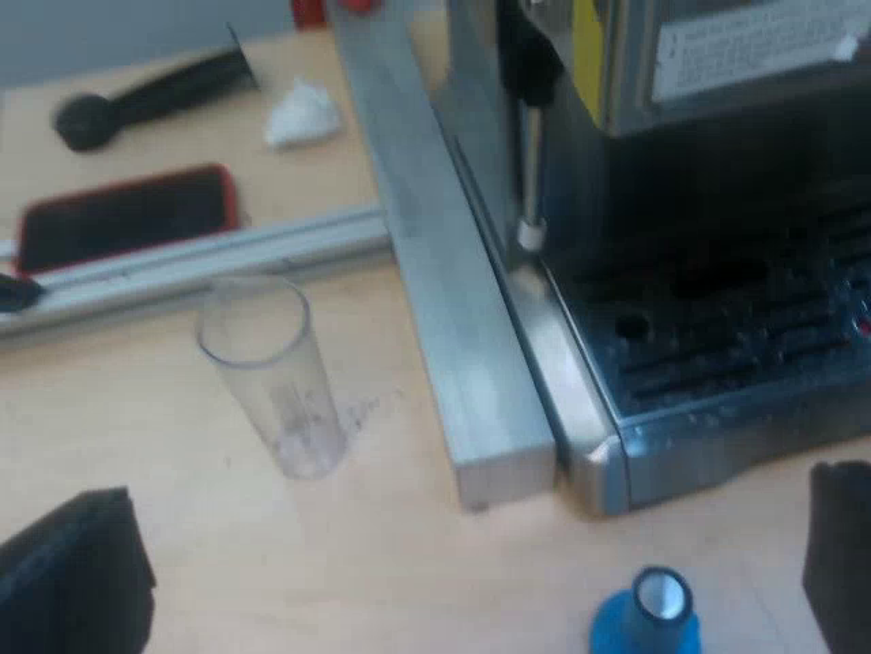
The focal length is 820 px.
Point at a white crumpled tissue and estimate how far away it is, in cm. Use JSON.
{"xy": [301, 112], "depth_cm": 60.6}
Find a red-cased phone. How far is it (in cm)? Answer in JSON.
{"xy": [125, 220], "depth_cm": 55.8}
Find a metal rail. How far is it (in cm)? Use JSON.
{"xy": [437, 273], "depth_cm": 46.5}
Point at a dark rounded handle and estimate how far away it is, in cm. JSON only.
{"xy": [143, 98], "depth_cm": 62.4}
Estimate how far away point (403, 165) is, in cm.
51.7
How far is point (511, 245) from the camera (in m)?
0.449
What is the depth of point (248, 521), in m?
0.442
